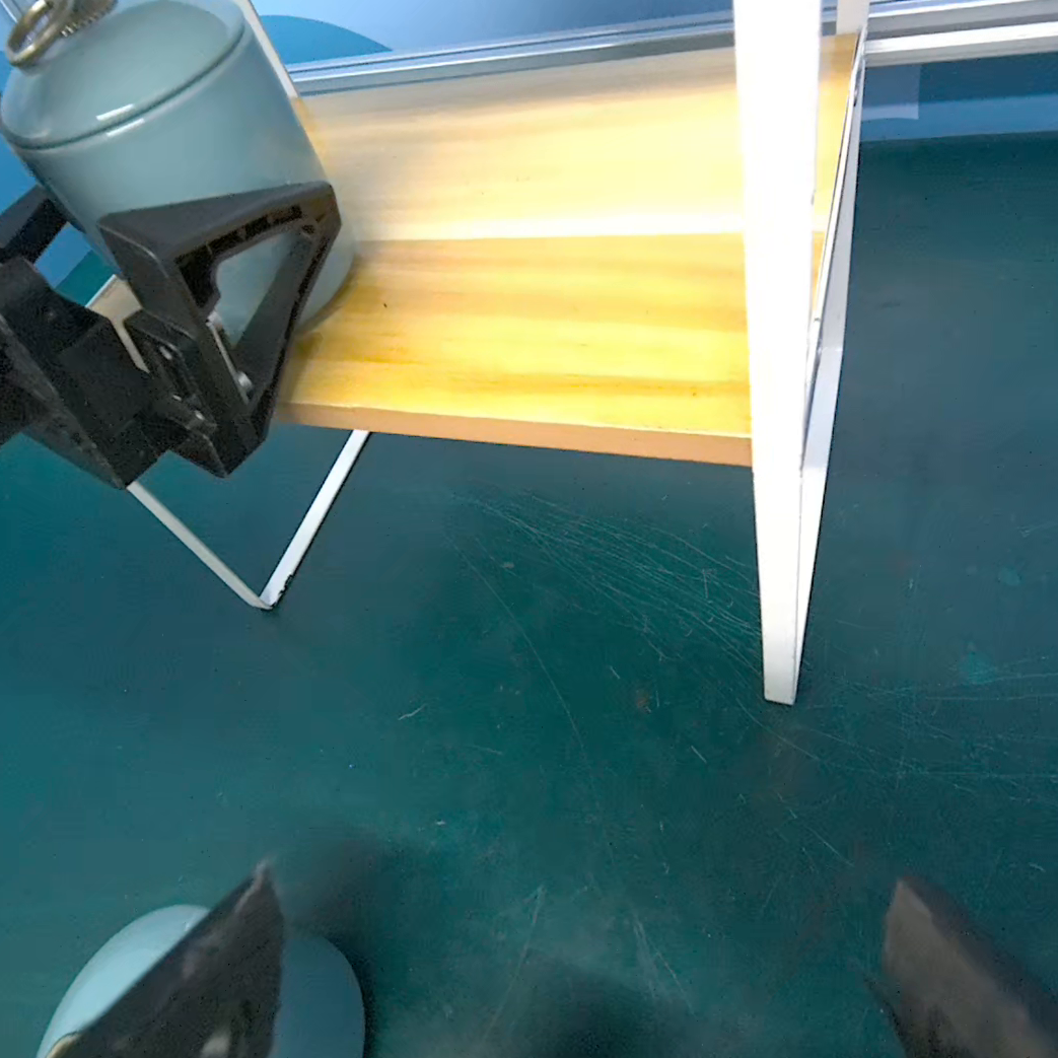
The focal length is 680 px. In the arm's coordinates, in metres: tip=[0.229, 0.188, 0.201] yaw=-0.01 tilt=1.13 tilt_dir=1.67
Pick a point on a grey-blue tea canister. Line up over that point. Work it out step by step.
Grey-blue tea canister: at (148, 111)
Going straight down, the gripper lands at: (694, 1046)
Offset right in the picture ≈ -0.109 m
Offset up in the picture ≈ 0.185 m
Picture right, in the arm's axes = (cos(yaw), sin(yaw)) = (cos(-0.01), sin(-0.01)) = (1.000, -0.010)
Picture up, in the arm's axes = (-sin(yaw), cos(yaw)) = (0.010, 1.000)
Move = offset right × picture right + offset up × picture up = -0.109 × (1.000, -0.010) + 0.185 × (0.010, 1.000) = (-0.107, 0.186) m
Goal = tip + move = (0.229, 0.188) + (-0.107, 0.186) = (0.122, 0.374) m
Length of the move = √((-0.107)² + 0.186²) = 0.215 m
Lined up already (within 0.02 m)? 0.215 ≥ 0.02, so no
